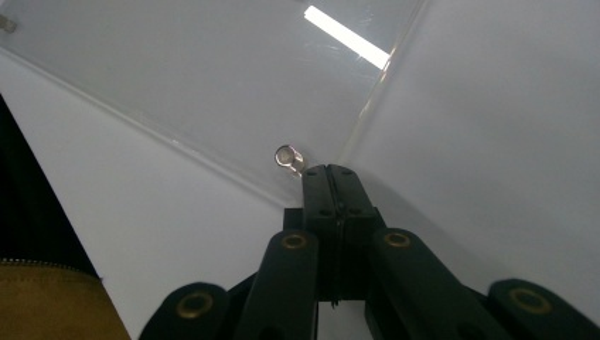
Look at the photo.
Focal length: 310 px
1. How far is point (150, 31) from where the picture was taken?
~6.8 inches.
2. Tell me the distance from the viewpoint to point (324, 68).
~5.7 inches.
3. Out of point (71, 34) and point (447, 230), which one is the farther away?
Point (71, 34).
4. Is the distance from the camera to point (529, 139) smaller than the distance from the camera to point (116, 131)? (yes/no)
Yes.
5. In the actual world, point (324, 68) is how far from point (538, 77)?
~3.5 inches.
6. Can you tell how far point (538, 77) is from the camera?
~4.9 inches.
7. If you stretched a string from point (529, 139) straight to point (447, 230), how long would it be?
~1.9 inches.
